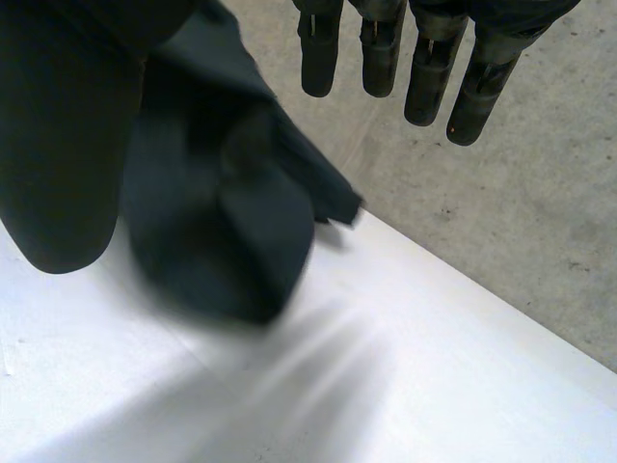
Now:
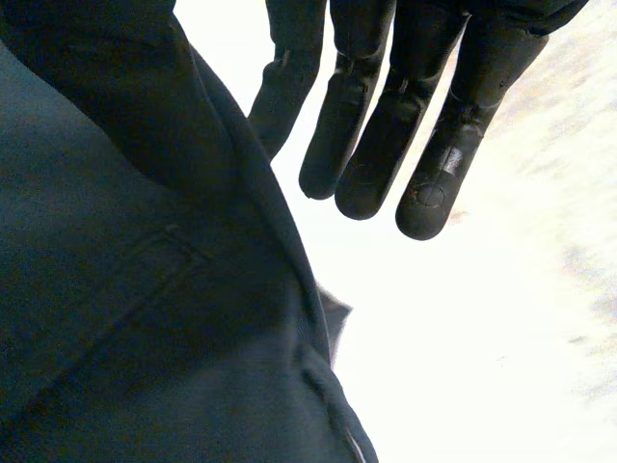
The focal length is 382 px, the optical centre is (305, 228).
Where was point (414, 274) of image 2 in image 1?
[437, 269]
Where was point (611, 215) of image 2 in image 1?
[550, 172]
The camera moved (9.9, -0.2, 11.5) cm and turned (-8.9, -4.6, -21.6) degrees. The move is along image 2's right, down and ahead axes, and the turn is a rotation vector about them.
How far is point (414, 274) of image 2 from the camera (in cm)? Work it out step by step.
Match in image 1: (437, 269)
Lens distortion: small
With the camera's turn undone = (437, 269) rotated by (8.9, 4.6, 21.6) degrees = (456, 263)
Disparity in x = 456 − 414 = 42 px
Pixels from centre = 456 − 305 = 151 px
Depth = (focal length × move right − pixels from centre × move ahead) ÷ disparity = (382 × 9.9 − 151 × 11.5) ÷ 42 = (3781.8 − 1736.5) ÷ 42 = 2045.3 ÷ 42 = 48.7 cm
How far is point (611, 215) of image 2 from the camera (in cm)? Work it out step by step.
Match in image 1: (550, 172)
Lens distortion: small
With the camera's turn undone = (550, 172) rotated by (8.9, 4.6, 21.6) degrees = (615, 215)
Disparity in x = 615 − 611 = 4 px, too small to triangulate
Depth ≈ 42.2 cm
